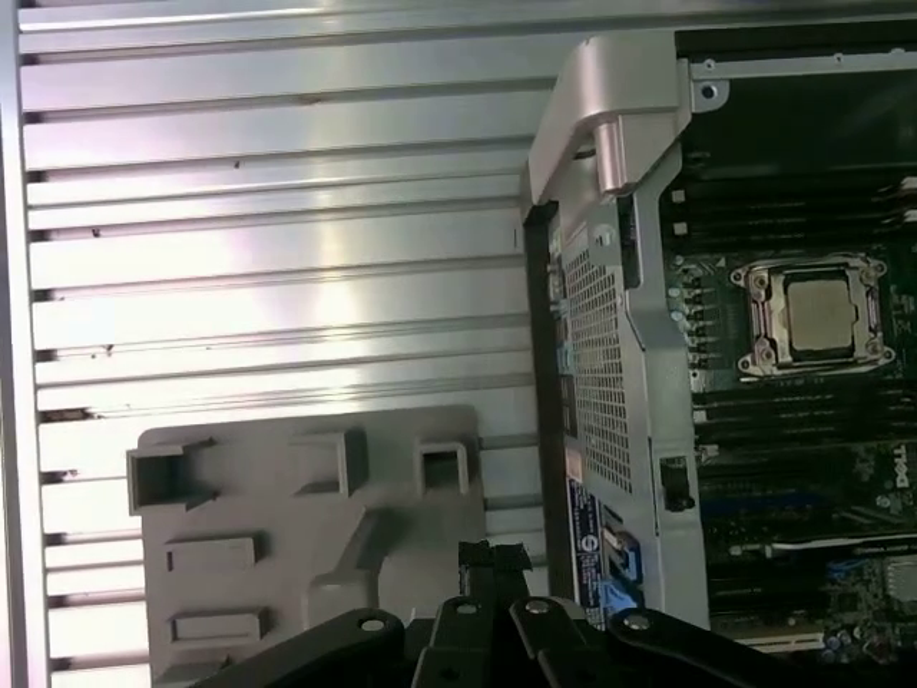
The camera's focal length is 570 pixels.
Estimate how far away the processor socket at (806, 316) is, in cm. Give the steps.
Physical size ~ 8.3 cm
Opposite edges: (752, 321), (879, 310)
Size in pixels = sqrt((879 - 752)**2 + (321 - 310)**2) = 127 px
Depth = focal length * physical size / size in pixels = 570 * 8.3 / 127 = 37.3 cm
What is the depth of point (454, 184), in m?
0.374
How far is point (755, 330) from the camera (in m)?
0.357
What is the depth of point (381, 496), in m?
0.360
